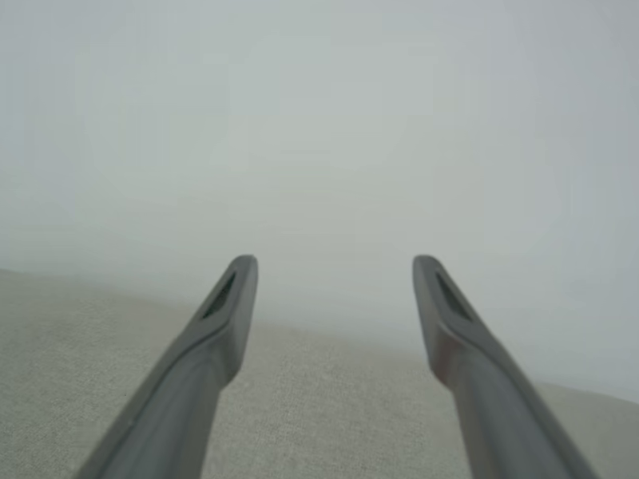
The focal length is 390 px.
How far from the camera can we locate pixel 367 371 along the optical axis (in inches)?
16.57

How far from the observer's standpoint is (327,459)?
304 millimetres

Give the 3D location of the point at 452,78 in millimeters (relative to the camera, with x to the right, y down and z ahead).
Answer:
(171, -208, 500)

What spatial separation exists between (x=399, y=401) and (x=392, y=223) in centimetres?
27.0

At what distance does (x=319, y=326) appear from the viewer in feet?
2.16

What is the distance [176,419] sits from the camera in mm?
65

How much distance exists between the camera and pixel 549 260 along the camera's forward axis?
1.755ft

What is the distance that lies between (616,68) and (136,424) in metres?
0.60

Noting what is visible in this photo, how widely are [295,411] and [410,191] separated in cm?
33.8

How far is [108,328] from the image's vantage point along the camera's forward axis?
456 millimetres

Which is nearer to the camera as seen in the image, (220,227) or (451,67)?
(451,67)

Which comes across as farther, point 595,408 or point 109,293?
point 109,293

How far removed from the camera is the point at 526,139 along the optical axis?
0.50m

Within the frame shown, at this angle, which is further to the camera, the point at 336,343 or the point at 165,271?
the point at 165,271

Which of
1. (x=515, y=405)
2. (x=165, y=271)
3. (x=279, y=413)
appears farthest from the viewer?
(x=165, y=271)

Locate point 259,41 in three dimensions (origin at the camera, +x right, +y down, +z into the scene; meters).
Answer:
(-0.083, -0.277, 0.549)

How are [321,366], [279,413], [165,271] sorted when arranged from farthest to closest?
[165,271] > [321,366] > [279,413]

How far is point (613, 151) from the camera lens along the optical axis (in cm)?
47.7

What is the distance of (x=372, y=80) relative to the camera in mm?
525

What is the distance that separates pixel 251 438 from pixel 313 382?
0.305 feet

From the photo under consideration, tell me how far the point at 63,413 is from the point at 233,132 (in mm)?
420

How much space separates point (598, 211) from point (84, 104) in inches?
31.30

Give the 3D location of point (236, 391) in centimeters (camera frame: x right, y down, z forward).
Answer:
(-7.8, 14.3, 36.8)
